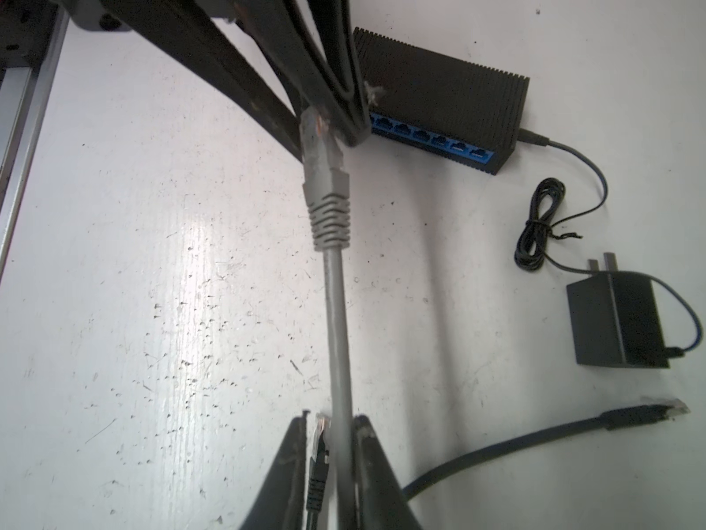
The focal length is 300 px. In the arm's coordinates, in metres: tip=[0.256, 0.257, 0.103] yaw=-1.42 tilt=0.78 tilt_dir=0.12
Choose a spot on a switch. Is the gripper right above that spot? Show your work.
Switch: at (436, 87)
Where the gripper would land: (327, 430)
Offset right in the picture: about 0.084 m
Offset up in the picture: about 0.200 m
Picture right, in the arm's axes = (cos(yaw), sin(yaw)) = (cos(-1.42), sin(-1.42)) = (0.150, -0.989)
Picture up, in the arm's axes = (-sin(yaw), cos(yaw)) = (0.989, 0.150)
Move = offset right * picture right + offset up * picture up = 0.084 * (0.150, -0.989) + 0.200 * (0.989, 0.150) = (0.210, -0.053) m
New position = tip + move = (0.256, 0.257) + (0.210, -0.053) = (0.466, 0.204) m
Length of the move = sqrt(0.210^2 + (-0.053)^2) = 0.217 m
Lined up (within 0.02 m)? 0.217 >= 0.02, so no
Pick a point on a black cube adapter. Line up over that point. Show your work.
Black cube adapter: at (617, 321)
Where the gripper would land: (327, 430)
Offset right in the picture: about 0.163 m
Offset up in the picture: about 0.038 m
Picture right, in the arm's axes = (cos(yaw), sin(yaw)) = (cos(-1.42), sin(-1.42)) = (0.150, -0.989)
Picture up, in the arm's axes = (-sin(yaw), cos(yaw)) = (0.989, 0.150)
Move = offset right * picture right + offset up * picture up = 0.163 * (0.150, -0.989) + 0.038 * (0.989, 0.150) = (0.062, -0.156) m
New position = tip + move = (0.256, 0.257) + (0.062, -0.156) = (0.318, 0.101) m
Length of the move = sqrt(0.062^2 + (-0.156)^2) = 0.168 m
Already lined up (within 0.02 m)? 0.168 >= 0.02, so no
